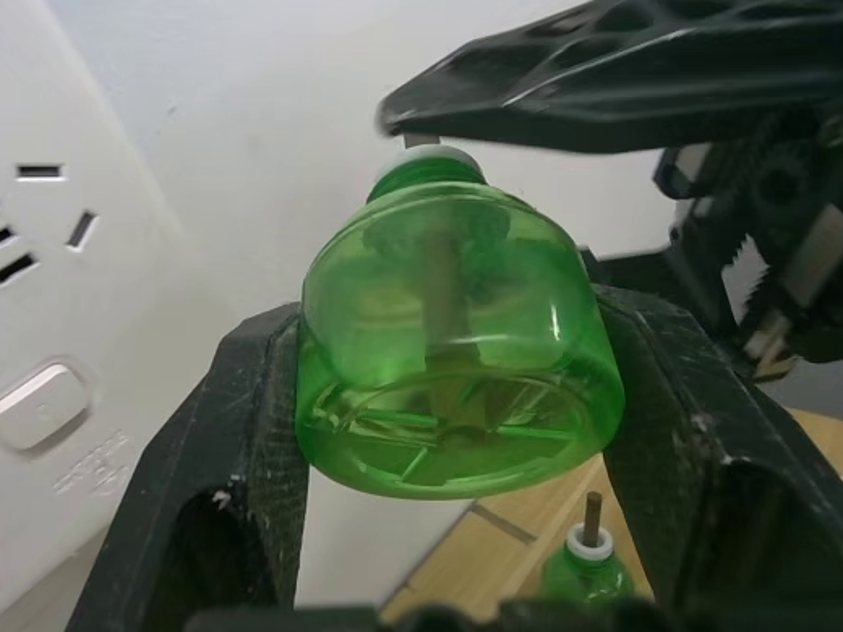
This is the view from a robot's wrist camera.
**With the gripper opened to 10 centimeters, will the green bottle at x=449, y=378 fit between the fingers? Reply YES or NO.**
YES

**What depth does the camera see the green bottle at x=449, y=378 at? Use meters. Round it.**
0.07 meters

